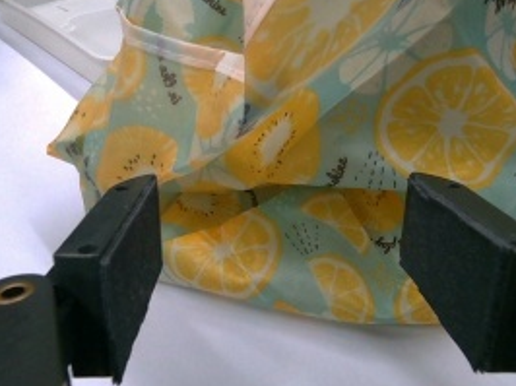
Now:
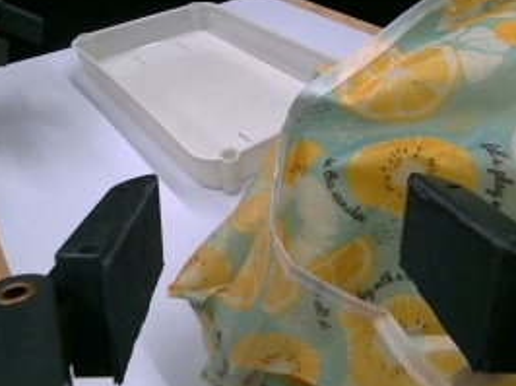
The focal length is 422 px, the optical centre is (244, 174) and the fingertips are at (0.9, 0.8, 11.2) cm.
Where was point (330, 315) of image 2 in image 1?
[177, 81]
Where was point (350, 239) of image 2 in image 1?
[211, 35]
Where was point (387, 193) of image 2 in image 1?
out of view
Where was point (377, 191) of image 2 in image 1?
out of view
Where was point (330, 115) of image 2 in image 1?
out of view
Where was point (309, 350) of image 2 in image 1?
[168, 142]
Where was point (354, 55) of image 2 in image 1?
out of view
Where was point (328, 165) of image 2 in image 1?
out of view
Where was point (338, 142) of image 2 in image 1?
out of view
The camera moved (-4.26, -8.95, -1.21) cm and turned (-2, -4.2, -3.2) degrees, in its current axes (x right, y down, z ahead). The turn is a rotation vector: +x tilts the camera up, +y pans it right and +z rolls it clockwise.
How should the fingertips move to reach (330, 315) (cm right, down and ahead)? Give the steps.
Same point in image 1: (177, 81)
Lens distortion: small
Without the rotation = (177, 81) rotated by (2, 4.2, 3.2) degrees = (214, 64)
Disparity in y = 64 − 315 = -251 px
Pixels from centre = 64 − 174 = -110 px
Depth = (focal length × move down − pixels from centre × move ahead) / disparity = (422 × (-8.95) − (-110) × (-1.21)) / (-251) = (-3776.9 − 133.1) / (-251) = -3910 / (-251) = 15.6 cm
Right of the camera = (x − centre x) × depth / focal length = (330 − 244) × 15.6 / 422 = 3.2 cm
Down from the camera = (y − centre y) × depth / focal length = (315 − 174) × 15.6 / 422 = 5.2 cm
Offset = (right, down, depth) − fingertips = (3.2, 5.2, 15.6) − (0.9, 0.8, 11.2) = (2.3, 4.4, 4.4) cm
Between the fingers? no
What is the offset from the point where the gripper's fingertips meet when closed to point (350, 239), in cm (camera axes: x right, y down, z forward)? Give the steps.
Same point in image 1: (211, 35)
Lens distortion: small
Without the rotation = (211, 35) rotated by (2, 4.2, 3.2) degrees = (250, 18)
Disparity in y = 18 − 239 = -221 px
Pixels from centre = 18 − 174 = -156 px
Depth = (focal length × move down − pixels from centre × move ahead) / disparity = (422 × (-8.95) − (-156) × (-1.21)) / (-221) = (-3776.9 − 188.76) / (-221) = -3965.66 / (-221) = 17.9 cm
Right of the camera = (x − centre x) × depth / focal length = (350 − 244) × 17.9 / 422 = 4.5 cm
Down from the camera = (y − centre y) × depth / focal length = (239 − 174) × 17.9 / 422 = 2.8 cm
Offset = (right, down, depth) − fingertips = (4.5, 2.8, 17.9) − (0.9, 0.8, 11.2) = (3.6, 2.0, 6.7) cm
Between the fingers? no
